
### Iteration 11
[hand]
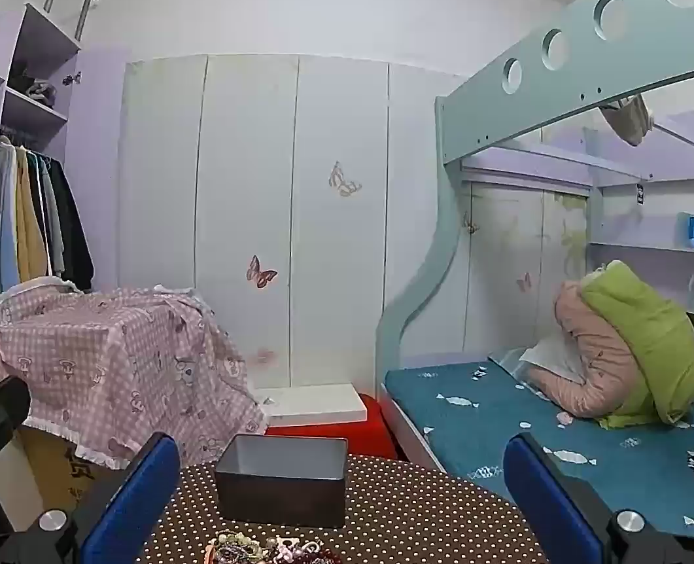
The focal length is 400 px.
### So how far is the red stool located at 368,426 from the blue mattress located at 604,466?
approx. 2.8 feet


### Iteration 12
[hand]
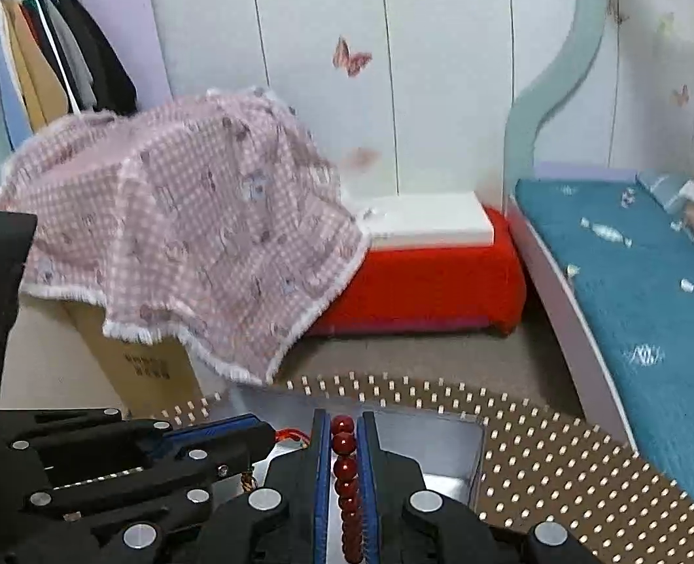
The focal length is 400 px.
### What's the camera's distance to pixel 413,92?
approx. 3.9 feet

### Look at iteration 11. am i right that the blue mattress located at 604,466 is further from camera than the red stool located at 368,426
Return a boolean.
false


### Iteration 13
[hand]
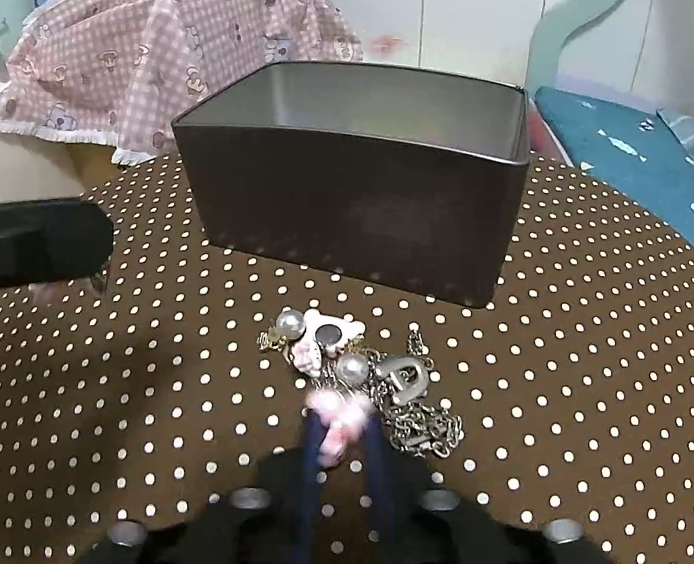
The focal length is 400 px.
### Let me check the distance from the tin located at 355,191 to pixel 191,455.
approx. 0.4 feet

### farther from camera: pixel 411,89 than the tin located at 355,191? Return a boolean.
true


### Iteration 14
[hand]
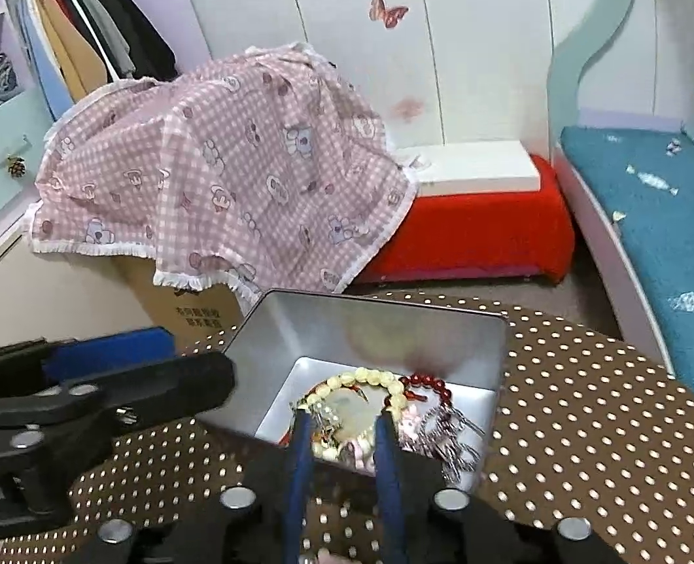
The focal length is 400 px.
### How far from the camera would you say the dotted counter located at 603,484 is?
approx. 0.5 feet


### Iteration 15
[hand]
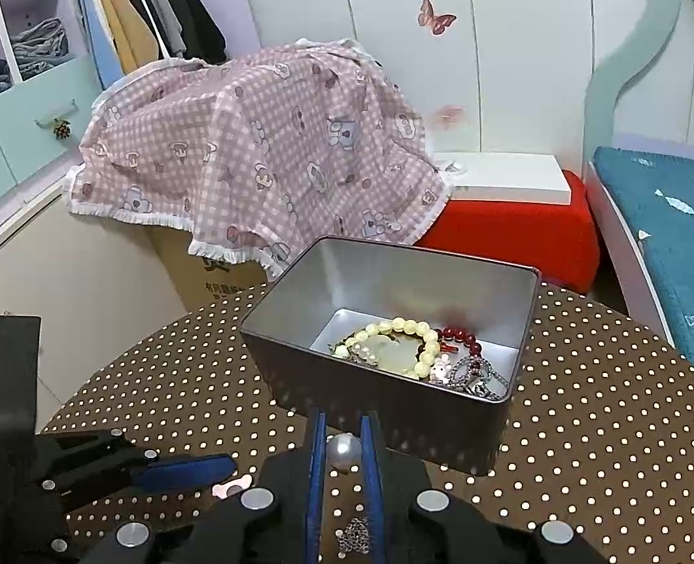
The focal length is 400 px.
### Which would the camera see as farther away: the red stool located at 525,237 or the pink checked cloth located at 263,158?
the red stool

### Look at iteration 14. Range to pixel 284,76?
approx. 3.0 feet

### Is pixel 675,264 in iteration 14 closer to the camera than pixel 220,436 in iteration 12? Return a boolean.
false

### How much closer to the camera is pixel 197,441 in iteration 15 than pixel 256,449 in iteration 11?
0.7 feet

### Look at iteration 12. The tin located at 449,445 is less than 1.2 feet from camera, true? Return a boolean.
true

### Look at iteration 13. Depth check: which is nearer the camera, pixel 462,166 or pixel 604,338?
pixel 462,166

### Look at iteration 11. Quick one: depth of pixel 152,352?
approx. 3.3 feet

